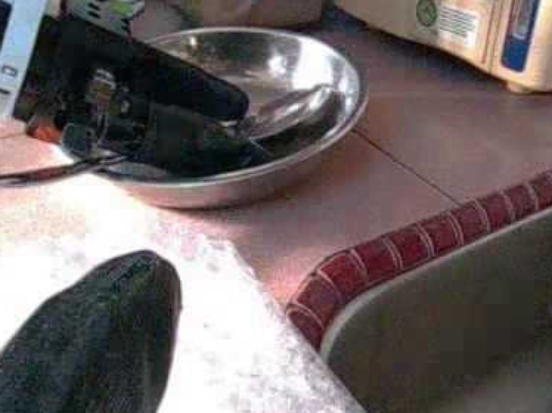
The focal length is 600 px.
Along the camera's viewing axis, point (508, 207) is 30 centimeters out.
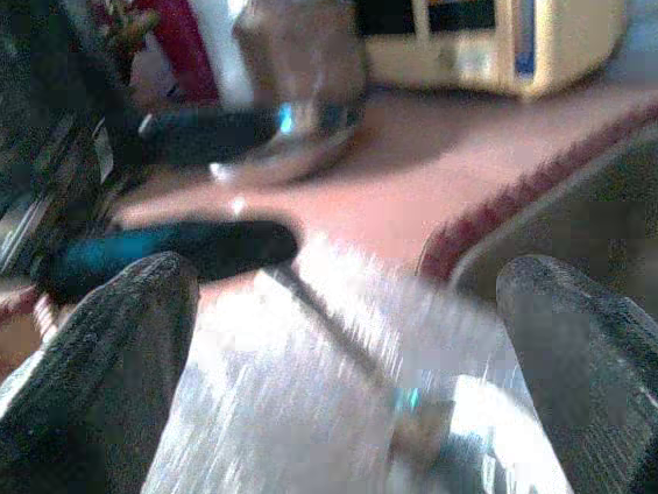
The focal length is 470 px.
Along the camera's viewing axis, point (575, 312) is 7 centimeters out.
